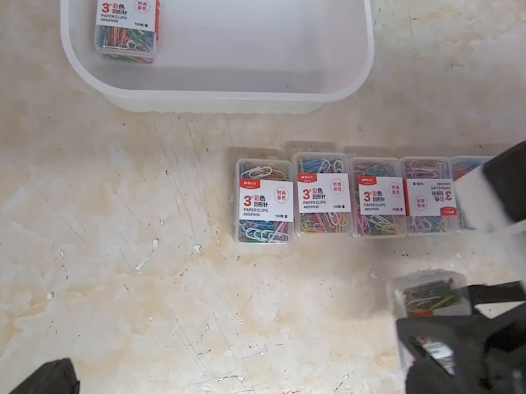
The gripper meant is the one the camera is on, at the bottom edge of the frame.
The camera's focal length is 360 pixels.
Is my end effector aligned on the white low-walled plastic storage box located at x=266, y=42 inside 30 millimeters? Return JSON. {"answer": false}
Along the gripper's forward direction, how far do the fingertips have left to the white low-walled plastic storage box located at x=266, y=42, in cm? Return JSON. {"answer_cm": 30.4}
